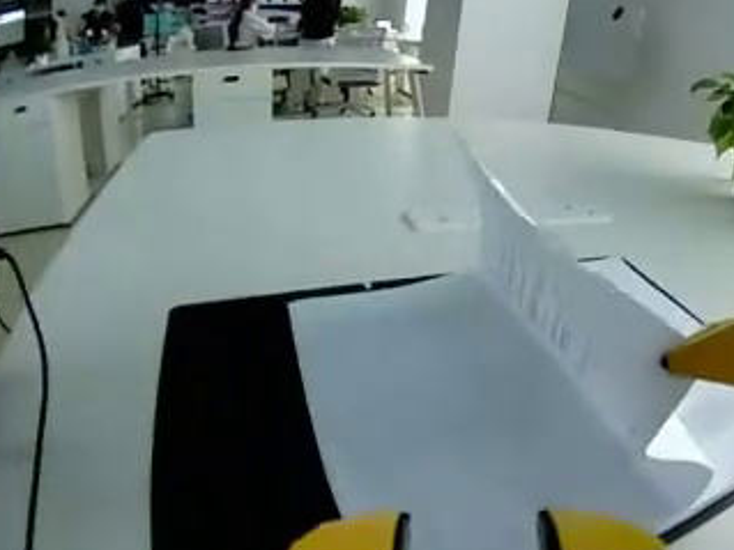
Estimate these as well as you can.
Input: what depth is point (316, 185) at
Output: 69.7cm
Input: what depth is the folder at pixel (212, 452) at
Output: 28.7cm
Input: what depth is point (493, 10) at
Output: 254.2cm
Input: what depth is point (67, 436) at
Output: 28.8cm
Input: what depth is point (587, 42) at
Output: 304.5cm
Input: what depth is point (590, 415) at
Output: 29.5cm
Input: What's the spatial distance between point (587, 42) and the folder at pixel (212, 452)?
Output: 372.7cm
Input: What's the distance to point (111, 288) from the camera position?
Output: 45.2cm
